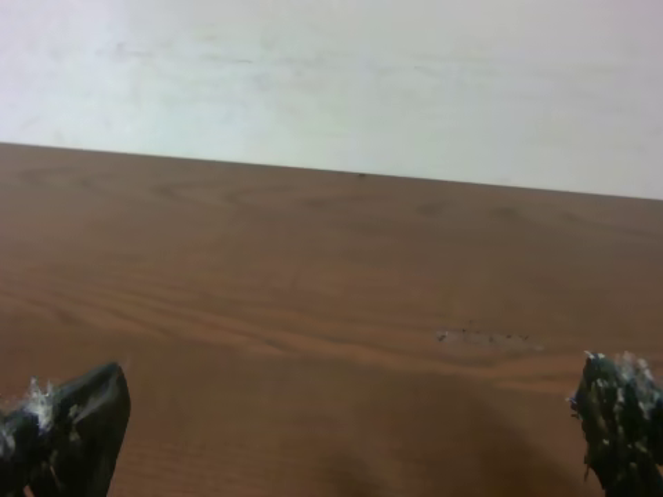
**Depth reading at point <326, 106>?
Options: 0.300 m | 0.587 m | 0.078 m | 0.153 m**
0.587 m

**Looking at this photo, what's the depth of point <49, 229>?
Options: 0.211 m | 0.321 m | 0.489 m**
0.489 m

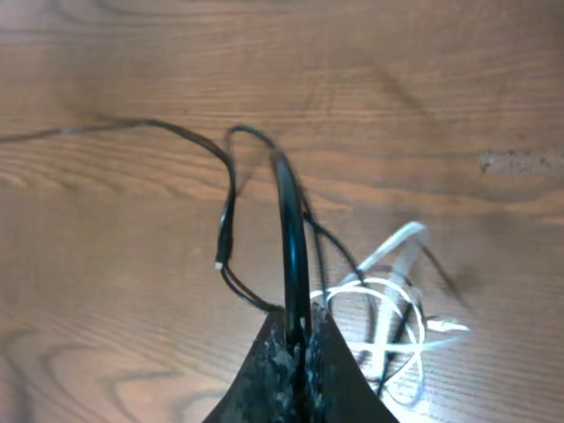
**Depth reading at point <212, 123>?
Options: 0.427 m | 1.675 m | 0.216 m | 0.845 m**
0.427 m

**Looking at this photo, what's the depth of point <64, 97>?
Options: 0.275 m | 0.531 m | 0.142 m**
0.531 m

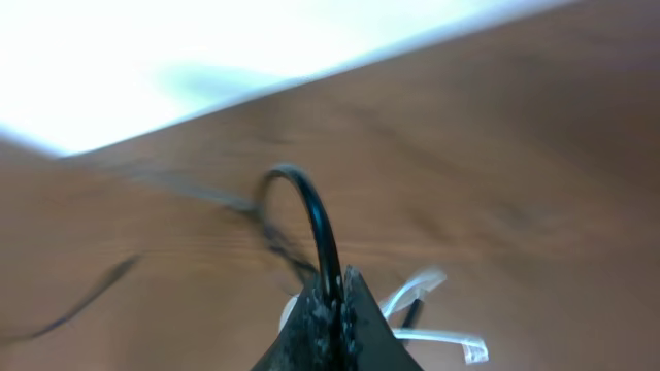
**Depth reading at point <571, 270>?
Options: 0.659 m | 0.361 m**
0.361 m

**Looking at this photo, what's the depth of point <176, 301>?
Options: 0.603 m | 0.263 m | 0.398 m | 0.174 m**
0.603 m

